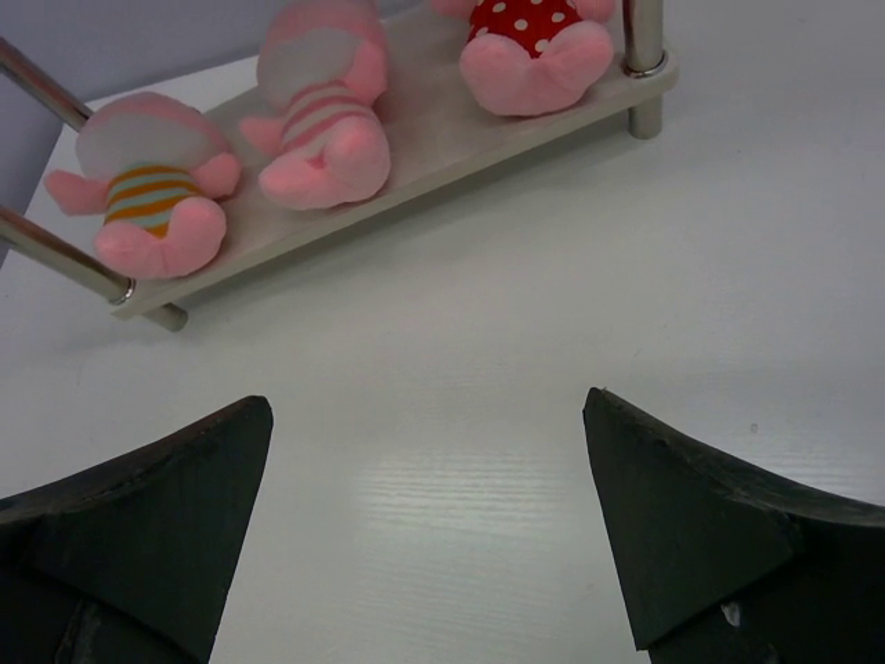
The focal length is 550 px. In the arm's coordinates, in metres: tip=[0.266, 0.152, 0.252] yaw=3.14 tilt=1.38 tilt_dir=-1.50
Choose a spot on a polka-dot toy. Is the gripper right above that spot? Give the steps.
Polka-dot toy: at (530, 21)
Going straight down, the gripper lands at: (570, 528)
Gap right in the image ≈ 0.034 m (measured parallel to the ground, though from here the point appears left of the landing spot)
Gap up in the image ≈ 0.283 m
Image right, in the arm's axes = (cos(yaw), sin(yaw)) = (cos(3.14), sin(3.14)) = (-1.000, 0.002)
Image up, in the arm's axes = (-sin(yaw), cos(yaw)) = (-0.002, -1.000)
Move = gap right × image right + gap up × image up = 0.034 × (-1.000, 0.002) + 0.283 × (-0.002, -1.000) = (-0.035, -0.283) m
Goal = tip + move = (0.266, 0.152) + (-0.035, -0.283) = (0.231, -0.131) m
Length of the move = √((-0.035)² + (-0.283)²) = 0.285 m
Lined up (within 0.02 m)? 0.285 ≥ 0.02, so no
